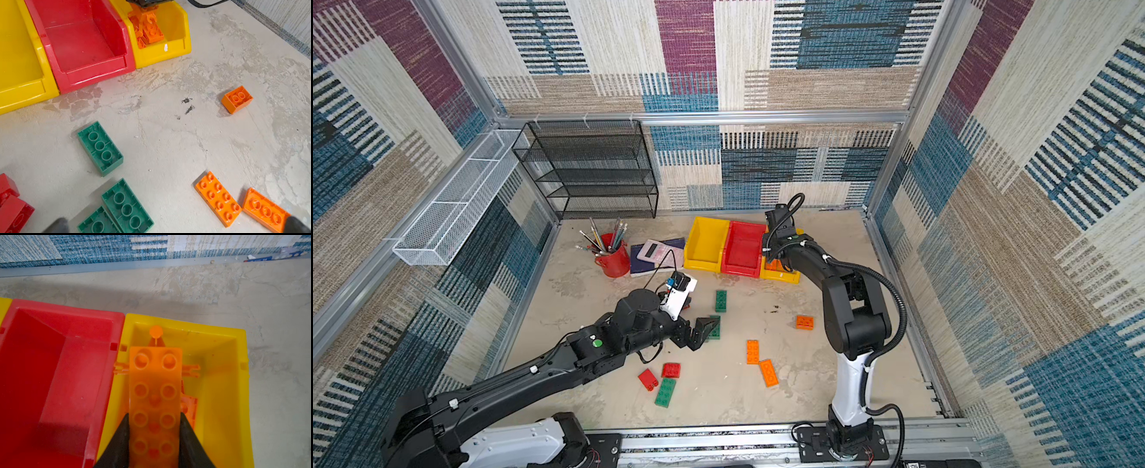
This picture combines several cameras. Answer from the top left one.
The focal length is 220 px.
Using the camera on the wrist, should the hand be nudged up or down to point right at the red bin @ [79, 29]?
up

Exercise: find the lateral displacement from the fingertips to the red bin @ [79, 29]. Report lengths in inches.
left: 7.2 in

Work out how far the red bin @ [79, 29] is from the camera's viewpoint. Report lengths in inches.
16.7 in

